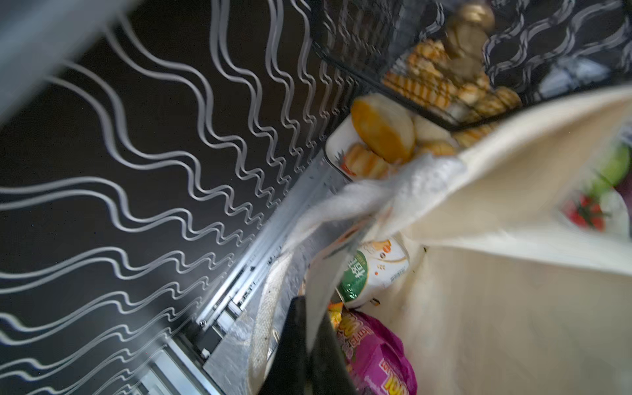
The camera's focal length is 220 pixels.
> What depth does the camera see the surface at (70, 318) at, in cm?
~15.9 cm
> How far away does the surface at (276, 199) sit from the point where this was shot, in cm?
~41.9 cm
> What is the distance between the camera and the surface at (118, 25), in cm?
~9.5 cm
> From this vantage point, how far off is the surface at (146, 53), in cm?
~11.0 cm
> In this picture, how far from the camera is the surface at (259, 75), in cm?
~19.1 cm
